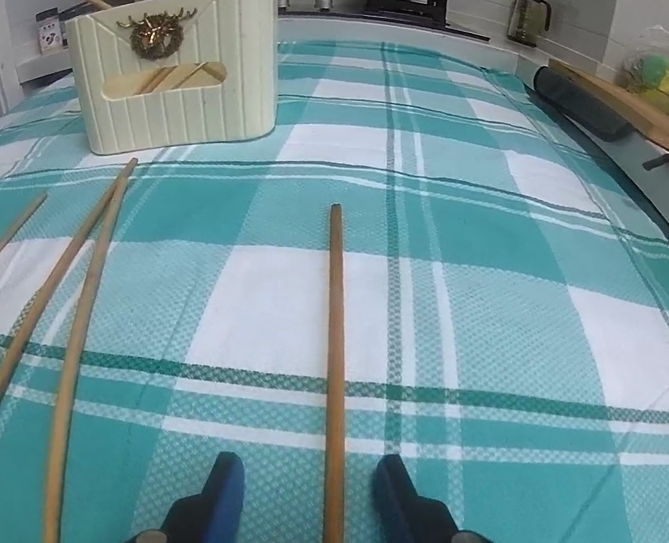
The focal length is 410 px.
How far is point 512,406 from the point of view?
13.7 centimetres

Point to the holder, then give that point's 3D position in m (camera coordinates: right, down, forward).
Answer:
[176, 75], at (-0.108, -0.147, 0.256)

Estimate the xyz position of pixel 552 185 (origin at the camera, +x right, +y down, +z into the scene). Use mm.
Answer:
(174, -77, 291)

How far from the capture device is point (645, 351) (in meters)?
0.16

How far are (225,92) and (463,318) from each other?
0.23 m

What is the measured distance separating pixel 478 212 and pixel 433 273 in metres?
0.07

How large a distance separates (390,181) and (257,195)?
8.5cm

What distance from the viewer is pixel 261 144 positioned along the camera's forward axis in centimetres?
29.5

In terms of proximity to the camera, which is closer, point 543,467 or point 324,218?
point 543,467

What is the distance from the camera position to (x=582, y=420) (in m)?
0.13

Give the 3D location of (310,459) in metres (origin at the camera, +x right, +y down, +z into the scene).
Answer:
(-0.007, 0.058, 0.117)

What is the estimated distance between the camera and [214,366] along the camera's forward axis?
14.2cm

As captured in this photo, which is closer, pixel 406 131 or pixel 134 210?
pixel 134 210

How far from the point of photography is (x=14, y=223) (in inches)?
8.43

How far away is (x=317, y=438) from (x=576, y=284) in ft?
0.55

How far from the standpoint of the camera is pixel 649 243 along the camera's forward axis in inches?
10.02

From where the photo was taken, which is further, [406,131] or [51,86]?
[51,86]

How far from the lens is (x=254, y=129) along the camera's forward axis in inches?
11.66
